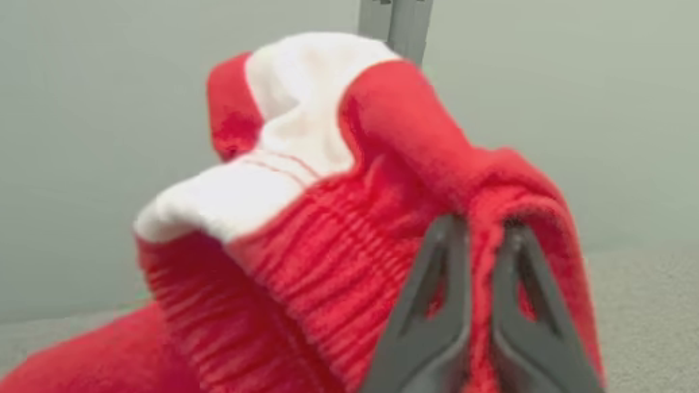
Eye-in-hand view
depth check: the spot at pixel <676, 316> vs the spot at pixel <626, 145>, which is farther The spot at pixel <626, 145>
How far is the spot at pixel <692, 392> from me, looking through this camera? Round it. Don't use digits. Thirty-two centimetres
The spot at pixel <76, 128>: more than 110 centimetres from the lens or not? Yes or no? No
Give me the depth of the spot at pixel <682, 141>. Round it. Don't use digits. Seventy-three centimetres
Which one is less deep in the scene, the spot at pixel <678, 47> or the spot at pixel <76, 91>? The spot at pixel <76, 91>
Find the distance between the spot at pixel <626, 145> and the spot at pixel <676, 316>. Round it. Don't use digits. Thirty-eight centimetres
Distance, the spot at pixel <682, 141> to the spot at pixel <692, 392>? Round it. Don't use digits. Forty-eight centimetres
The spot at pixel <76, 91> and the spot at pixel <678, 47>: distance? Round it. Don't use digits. Fifty-six centimetres
